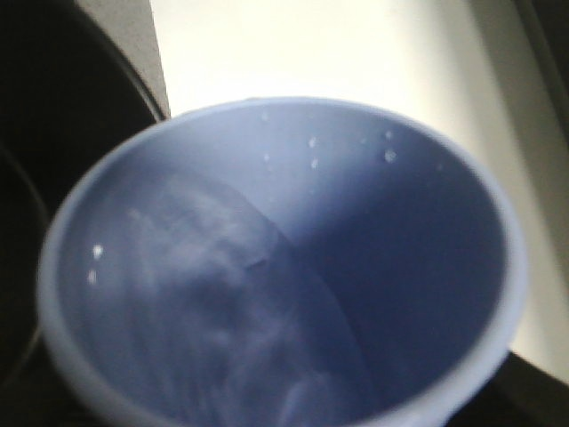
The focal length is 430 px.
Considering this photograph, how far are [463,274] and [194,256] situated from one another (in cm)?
6.6

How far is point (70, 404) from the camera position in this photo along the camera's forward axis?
0.066m

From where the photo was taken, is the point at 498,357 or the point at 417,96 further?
the point at 417,96

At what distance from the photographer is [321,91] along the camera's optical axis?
368 millimetres

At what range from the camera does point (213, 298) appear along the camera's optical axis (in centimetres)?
12.1

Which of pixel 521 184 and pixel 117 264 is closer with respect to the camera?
pixel 117 264

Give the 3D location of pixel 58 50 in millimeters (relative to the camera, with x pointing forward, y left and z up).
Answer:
(169, 88, 59)

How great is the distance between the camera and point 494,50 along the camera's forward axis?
12.23 inches

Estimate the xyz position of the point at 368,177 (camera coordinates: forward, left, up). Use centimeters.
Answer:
(11.2, -2.1, 0.7)

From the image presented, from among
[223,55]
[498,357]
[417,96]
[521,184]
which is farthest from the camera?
[223,55]

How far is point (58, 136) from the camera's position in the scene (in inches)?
7.64

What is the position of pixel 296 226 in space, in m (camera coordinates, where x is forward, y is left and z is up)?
(0.129, -0.003, -0.007)

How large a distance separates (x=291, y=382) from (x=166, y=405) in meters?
0.038

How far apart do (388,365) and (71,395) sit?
0.270 feet

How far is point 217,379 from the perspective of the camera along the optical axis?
117 mm

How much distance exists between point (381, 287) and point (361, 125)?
46 millimetres

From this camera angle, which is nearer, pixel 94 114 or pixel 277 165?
pixel 277 165

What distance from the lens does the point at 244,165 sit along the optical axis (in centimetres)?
11.6

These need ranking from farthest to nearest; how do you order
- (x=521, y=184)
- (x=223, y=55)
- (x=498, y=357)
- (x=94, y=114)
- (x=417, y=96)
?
(x=223, y=55)
(x=417, y=96)
(x=521, y=184)
(x=94, y=114)
(x=498, y=357)

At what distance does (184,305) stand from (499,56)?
0.294m

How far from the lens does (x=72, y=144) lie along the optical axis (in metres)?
0.194

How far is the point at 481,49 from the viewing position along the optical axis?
315mm
